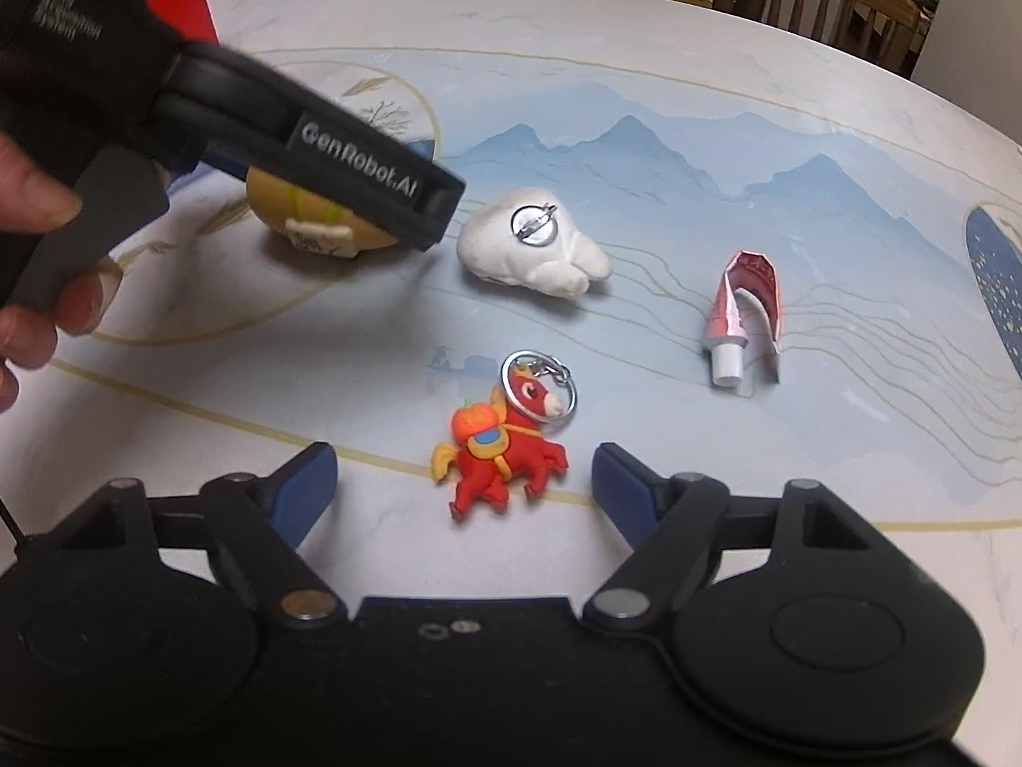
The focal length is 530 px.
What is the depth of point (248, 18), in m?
0.42
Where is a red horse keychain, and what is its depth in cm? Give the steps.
Position in the image: (499, 444)
Edge pixels: (471, 405), (548, 479)
Size in the image = sqrt((548 - 471)^2 + (479 - 405)^2) = 107 px
Actual size ≈ 3.4 cm
Distance = focal length * actual size / size in the image = 530 * 3.4 / 107 = 16.8 cm
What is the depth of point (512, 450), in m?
0.16
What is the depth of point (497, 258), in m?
0.20
